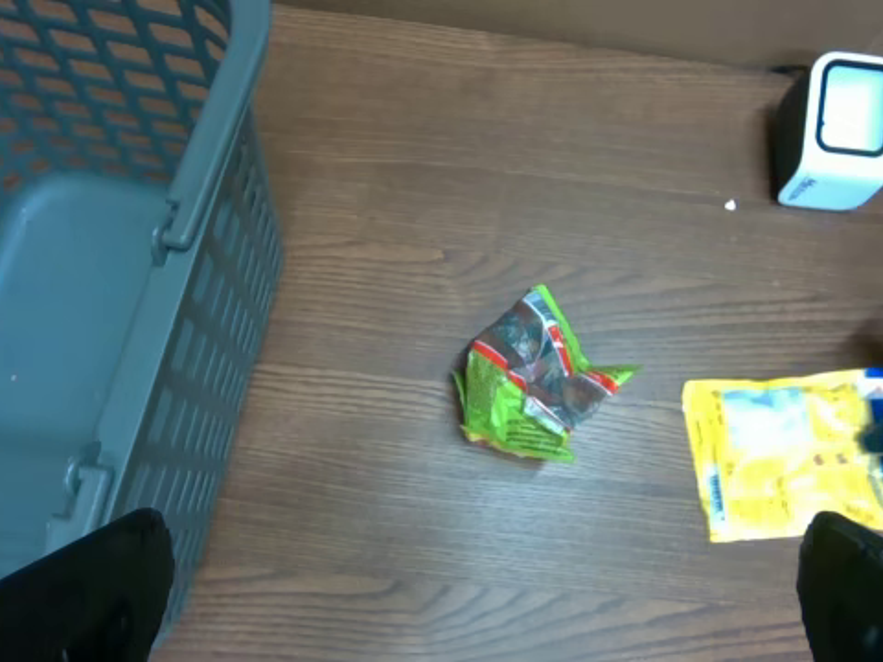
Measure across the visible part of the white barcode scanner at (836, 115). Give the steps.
Actual size ≈ 14.1 cm
Edges: (828, 208), (843, 52)
Apparent size = sqrt((843 - 828)^2 + (208 - 52)^2) = 157 px
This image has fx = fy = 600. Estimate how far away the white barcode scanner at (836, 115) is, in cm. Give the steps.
Distance = focal length * actual size / apparent size = 600 * 14.1 / 157 = 53.9 cm
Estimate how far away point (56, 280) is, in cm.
51.2
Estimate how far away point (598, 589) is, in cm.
48.3
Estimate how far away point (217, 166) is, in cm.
25.9
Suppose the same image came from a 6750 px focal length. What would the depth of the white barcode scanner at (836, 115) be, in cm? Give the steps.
Distance = focal length * actual size / apparent size = 6750 * 14.1 / 157 = 606.2 cm
